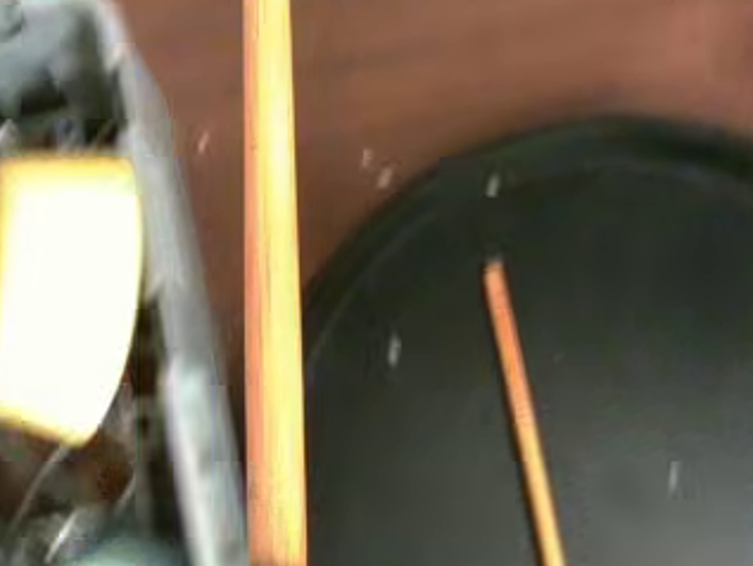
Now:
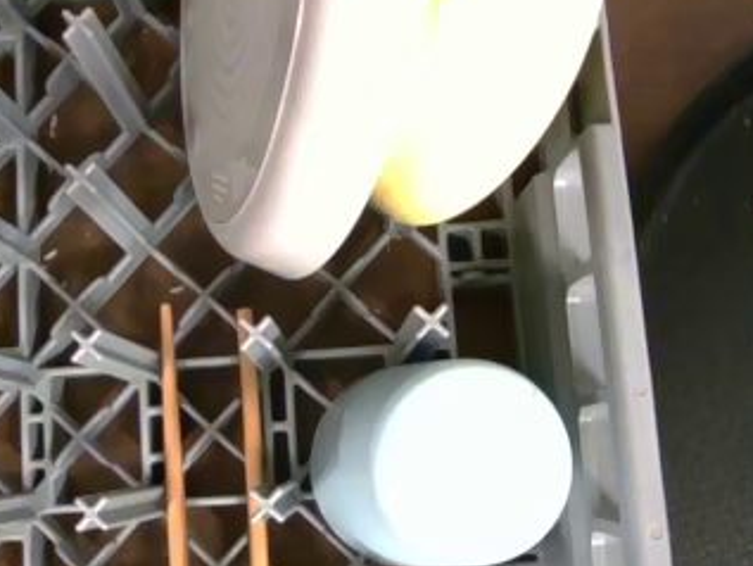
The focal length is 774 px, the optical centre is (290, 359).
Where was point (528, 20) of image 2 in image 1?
[53, 314]
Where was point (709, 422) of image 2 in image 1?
[362, 531]
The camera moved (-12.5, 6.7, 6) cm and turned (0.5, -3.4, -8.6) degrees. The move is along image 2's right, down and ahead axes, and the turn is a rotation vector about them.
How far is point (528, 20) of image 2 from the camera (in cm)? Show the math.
In image 1: (53, 314)
Lens distortion: small
Corrected for the turn = (53, 314) rotated by (-0.5, 3.4, 8.6) degrees = (111, 290)
Parallax in x = 111 - 528 = -417 px
Pixels from centre = 111 - 290 = -179 px
Depth = (focal length × move right - pixels from centre × move ahead) / parallax = (774 × (-12.5) - (-179) × 6) / (-417) = (-9675 - (-1074)) / (-417) = -8601 / (-417) = 20.6 cm
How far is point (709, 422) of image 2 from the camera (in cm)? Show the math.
In image 1: (362, 531)
Lens distortion: small
Corrected for the turn = (362, 531) rotated by (-0.5, 3.4, 8.6) degrees = (381, 552)
Parallax in x = 381 - 709 = -328 px
Pixels from centre = 381 - 290 = 91 px
Depth = (focal length × move right - pixels from centre × move ahead) / parallax = (774 × (-12.5) - 91 × 6) / (-328) = (-9675 - 546) / (-328) = -10221 / (-328) = 31.2 cm
